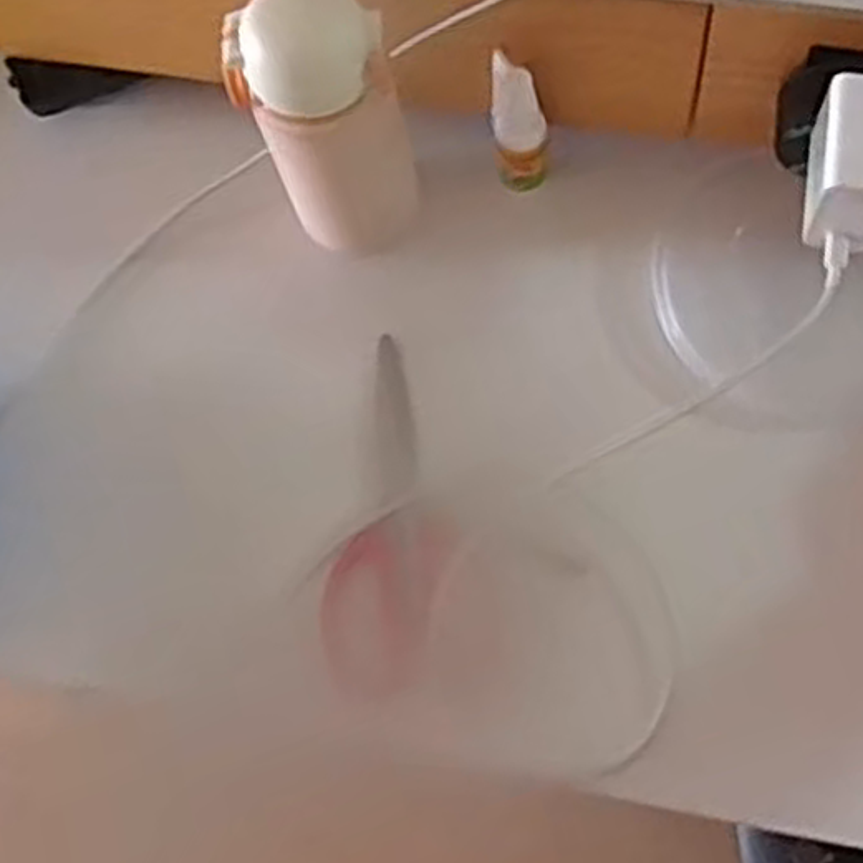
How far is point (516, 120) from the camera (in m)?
0.656
